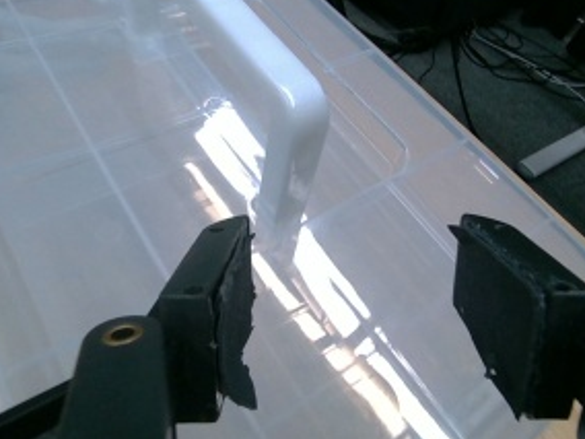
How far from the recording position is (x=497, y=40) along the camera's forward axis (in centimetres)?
175.5

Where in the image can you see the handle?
[279, 104]

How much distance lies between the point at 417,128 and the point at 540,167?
1144mm

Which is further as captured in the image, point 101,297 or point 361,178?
point 361,178

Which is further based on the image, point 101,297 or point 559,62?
point 559,62

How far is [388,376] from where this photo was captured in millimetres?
294

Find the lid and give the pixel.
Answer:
(36, 176)

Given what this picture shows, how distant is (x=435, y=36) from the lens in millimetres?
1592

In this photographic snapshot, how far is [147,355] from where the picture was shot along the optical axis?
61mm

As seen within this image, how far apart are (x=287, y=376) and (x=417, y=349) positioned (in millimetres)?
93

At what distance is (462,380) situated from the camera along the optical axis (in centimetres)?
29.9

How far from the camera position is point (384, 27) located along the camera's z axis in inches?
65.77

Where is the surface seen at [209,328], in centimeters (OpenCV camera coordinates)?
(-1.3, 1.7, 7.1)

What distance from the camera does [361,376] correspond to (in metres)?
0.29

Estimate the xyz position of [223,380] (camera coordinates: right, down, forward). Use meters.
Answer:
(-0.011, 0.027, 0.075)

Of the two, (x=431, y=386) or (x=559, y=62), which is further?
(x=559, y=62)

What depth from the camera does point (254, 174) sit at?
0.36 meters

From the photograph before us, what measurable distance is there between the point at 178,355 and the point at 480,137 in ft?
5.05

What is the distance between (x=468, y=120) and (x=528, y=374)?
155.5 cm
